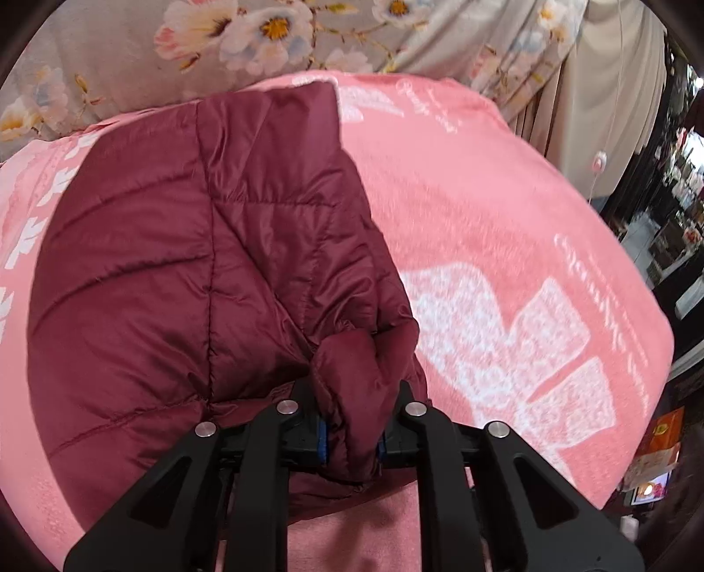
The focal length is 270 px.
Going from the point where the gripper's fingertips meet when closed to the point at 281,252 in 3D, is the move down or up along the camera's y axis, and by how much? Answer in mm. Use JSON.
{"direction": "up", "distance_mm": 50}

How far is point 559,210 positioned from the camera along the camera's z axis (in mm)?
382

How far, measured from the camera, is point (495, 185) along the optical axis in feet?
1.20

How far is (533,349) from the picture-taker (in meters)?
0.21

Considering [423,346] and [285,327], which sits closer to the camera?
[285,327]

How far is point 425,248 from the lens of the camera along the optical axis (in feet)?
0.85

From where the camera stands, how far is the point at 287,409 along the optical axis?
0.224ft

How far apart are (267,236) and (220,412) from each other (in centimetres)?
8.8

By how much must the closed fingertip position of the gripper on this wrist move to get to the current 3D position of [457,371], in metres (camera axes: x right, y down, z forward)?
(0.083, 0.032, 0.062)

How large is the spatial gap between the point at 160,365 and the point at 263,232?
84 millimetres

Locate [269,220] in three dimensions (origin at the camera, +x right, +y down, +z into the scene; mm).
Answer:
(-41, -32, 127)

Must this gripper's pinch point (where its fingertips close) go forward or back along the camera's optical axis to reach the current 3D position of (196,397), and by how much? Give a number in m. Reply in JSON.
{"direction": "back", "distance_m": 0.023}

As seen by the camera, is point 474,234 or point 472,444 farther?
point 474,234

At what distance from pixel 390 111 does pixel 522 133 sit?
0.58 metres

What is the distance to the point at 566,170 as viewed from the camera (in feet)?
2.13

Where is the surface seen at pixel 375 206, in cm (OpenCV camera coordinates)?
(2.7, -8.6, 28.4)

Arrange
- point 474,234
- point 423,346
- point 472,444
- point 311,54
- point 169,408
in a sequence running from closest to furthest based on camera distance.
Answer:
point 472,444 < point 169,408 < point 423,346 < point 474,234 < point 311,54

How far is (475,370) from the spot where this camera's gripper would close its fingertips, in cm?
12.4

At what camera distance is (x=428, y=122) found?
472 mm

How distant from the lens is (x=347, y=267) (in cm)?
12.2

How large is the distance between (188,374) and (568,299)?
0.38 metres

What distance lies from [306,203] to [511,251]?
0.853 feet

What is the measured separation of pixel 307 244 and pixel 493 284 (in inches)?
8.11

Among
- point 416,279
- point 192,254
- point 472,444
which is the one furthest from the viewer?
point 416,279

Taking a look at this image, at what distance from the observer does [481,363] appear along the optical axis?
0.20 meters

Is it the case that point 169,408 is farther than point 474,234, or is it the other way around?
point 474,234

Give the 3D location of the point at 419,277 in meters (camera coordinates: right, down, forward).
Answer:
(0.061, -0.007, 0.238)
